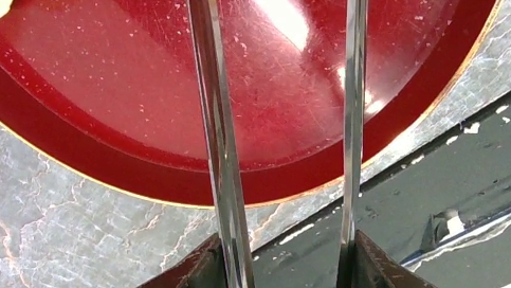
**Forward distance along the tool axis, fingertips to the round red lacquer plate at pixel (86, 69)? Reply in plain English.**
The along-axis distance from the fingertips to the round red lacquer plate works out to 12 centimetres.

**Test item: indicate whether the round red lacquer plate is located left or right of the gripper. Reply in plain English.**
From the hand's current position, the round red lacquer plate is to the left.

